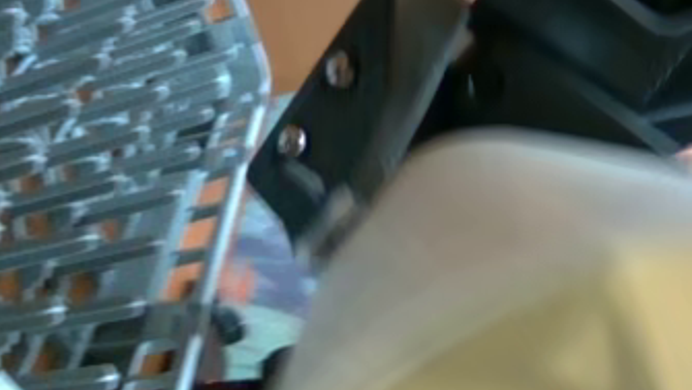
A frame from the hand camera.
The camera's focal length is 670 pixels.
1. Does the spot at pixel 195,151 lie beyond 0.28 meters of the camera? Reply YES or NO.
YES
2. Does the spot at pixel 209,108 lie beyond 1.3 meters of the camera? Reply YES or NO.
NO
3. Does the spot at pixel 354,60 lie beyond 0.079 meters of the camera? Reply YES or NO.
YES
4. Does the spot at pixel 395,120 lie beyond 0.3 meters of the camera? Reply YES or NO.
NO
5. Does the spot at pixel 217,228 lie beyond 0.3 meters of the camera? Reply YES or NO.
YES
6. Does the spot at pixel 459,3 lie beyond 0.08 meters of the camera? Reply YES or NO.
YES
